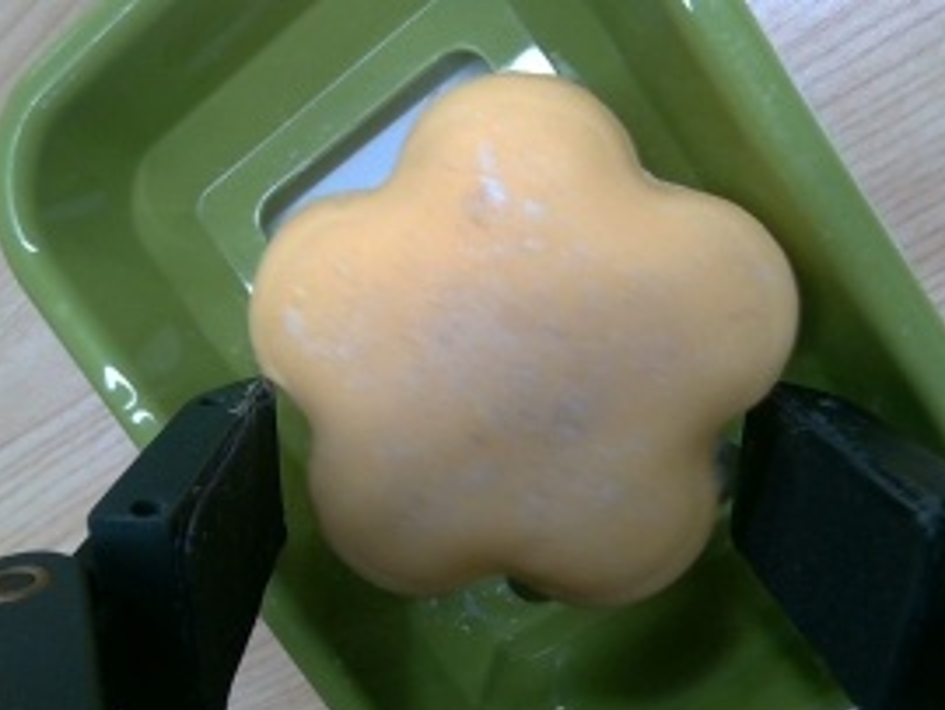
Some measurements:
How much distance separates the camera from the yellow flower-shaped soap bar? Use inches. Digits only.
2.8

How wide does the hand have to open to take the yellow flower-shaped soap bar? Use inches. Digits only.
2.0

